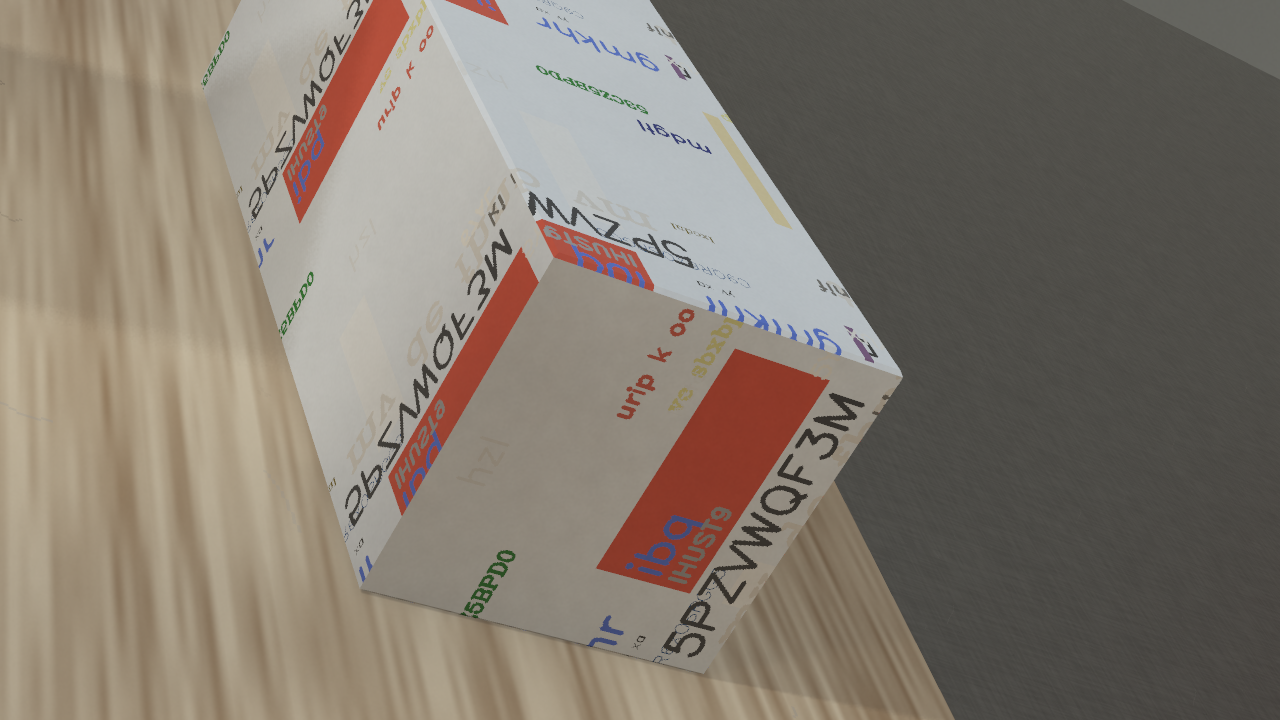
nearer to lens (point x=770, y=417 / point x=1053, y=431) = point x=770, y=417
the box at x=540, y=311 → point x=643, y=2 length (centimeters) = 16.1
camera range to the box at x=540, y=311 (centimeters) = 37.9
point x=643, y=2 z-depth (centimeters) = 52.2
